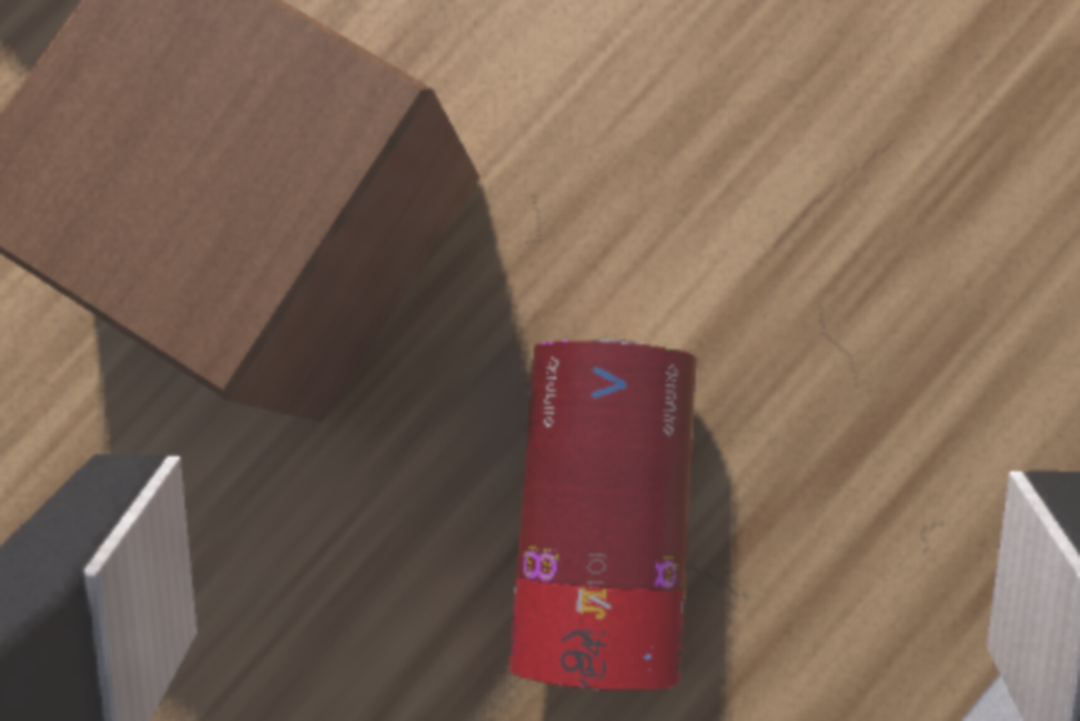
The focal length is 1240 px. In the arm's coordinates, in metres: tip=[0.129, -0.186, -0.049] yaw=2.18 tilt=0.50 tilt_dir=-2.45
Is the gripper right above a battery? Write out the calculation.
Battery: pixel (604, 515)
Spot straight below the gripper: (607, 539)
Gap right in the picture ≈ -0.001 m
Gap up in the picture ≈ 0.004 m
Picture right, in the arm's axes = (cos(yaw), sin(yaw)) = (cos(2.18), sin(2.18)) = (-0.572, 0.820)
Picture up, in the arm's axes = (-sin(yaw), cos(yaw)) = (-0.820, -0.572)
Move = gap right × picture right + gap up × picture up = -0.001 × (-0.572, 0.820) + 0.004 × (-0.820, -0.572) = (-0.003, -0.003) m
Goal = tip + move = (0.129, -0.186) + (-0.003, -0.003) = (0.126, -0.189) m
Length of the move = √((-0.003)² + (-0.003)²) = 0.004 m
Lined up (within 0.02 m)? 0.004 < 0.02, so yes
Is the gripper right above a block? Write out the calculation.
Block: pixel (218, 178)
Spot straight below the gripper: (607, 539)
Gap right in the picture ≈ -0.052 m
Gap up in the picture ≈ 0.047 m
Picture right, in the arm's axes = (cos(yaw), sin(yaw)) = (cos(2.18), sin(2.18)) = (-0.572, 0.820)
Picture up, in the arm's axes = (-sin(yaw), cos(yaw)) = (-0.820, -0.572)
Move = gap right × picture right + gap up × picture up = -0.052 × (-0.572, 0.820) + 0.047 × (-0.820, -0.572) = (-0.009, -0.070) m
Goal = tip + move = (0.129, -0.186) + (-0.009, -0.070) = (0.120, -0.256) m
Length of the move = √((-0.009)² + (-0.070)²) = 0.071 m
Lined up (within 0.02 m)? 0.071 ≥ 0.02, so no
